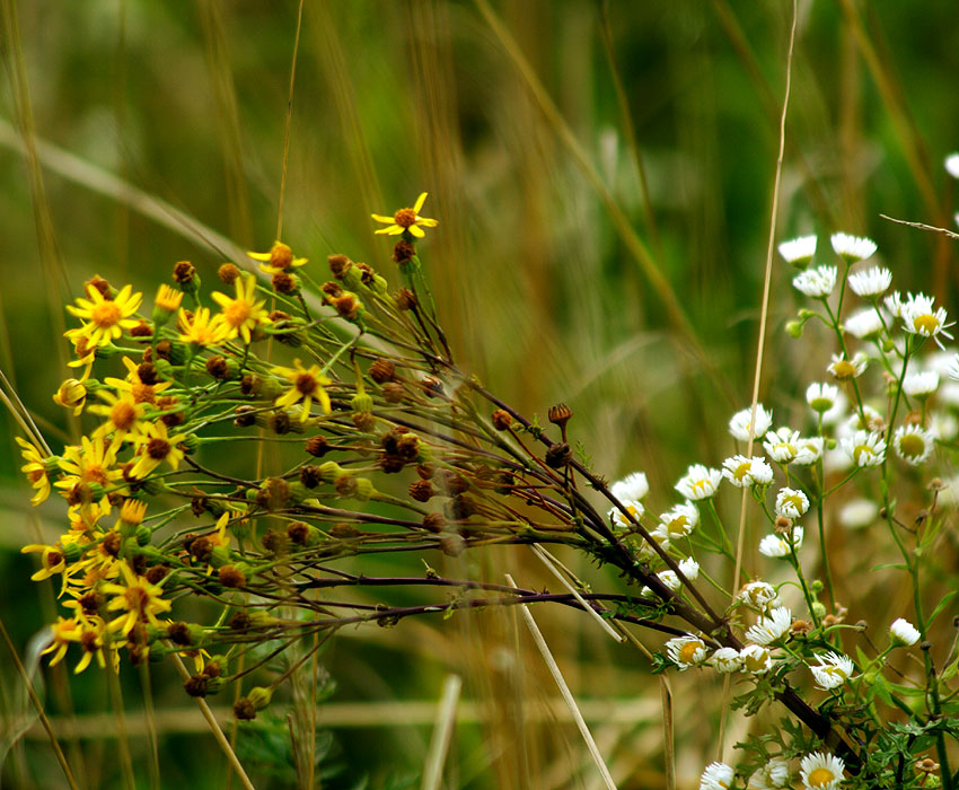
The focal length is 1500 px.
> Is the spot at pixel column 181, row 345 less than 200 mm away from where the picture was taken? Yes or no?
no
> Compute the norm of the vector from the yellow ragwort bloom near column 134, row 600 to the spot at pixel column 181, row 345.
67 mm
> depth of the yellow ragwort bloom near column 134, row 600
385 mm
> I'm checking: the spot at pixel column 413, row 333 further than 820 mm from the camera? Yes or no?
no
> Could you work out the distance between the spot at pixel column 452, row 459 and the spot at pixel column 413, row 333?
36 mm
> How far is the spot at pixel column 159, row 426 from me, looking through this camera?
389 mm
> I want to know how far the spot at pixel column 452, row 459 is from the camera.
403 mm
